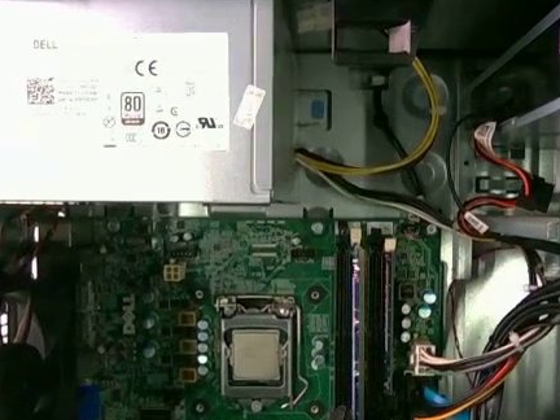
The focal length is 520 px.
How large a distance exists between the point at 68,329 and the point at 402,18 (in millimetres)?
234

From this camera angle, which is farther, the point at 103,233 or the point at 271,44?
the point at 103,233

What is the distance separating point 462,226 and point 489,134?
0.063 meters

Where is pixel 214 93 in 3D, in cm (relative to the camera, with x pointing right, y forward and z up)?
(-2.3, 19.1, 4.2)

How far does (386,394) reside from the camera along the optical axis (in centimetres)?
31.4

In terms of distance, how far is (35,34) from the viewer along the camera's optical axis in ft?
0.647

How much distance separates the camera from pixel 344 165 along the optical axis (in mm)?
307

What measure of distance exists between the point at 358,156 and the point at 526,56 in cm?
12.6

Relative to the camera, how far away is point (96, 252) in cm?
34.0

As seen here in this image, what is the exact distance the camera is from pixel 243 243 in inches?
13.11

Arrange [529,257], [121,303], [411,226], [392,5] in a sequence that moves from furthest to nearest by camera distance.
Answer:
[121,303]
[411,226]
[529,257]
[392,5]

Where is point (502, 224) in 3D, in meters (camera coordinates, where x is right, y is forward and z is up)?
(0.107, 0.238, -0.007)

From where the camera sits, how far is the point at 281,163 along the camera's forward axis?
0.736 ft

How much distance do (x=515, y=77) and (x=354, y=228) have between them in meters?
0.123

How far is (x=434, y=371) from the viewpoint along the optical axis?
0.295m

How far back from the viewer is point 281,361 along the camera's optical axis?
32.5 cm

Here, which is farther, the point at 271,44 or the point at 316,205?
the point at 316,205

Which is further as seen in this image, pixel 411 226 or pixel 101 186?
pixel 411 226

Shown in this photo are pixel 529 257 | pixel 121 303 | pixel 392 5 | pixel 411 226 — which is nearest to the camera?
pixel 392 5

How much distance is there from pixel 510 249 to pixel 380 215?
0.092 metres

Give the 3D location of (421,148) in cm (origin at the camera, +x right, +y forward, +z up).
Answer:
(8.0, 28.6, 3.5)

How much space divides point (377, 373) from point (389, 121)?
6.40 inches

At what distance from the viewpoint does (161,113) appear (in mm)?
193
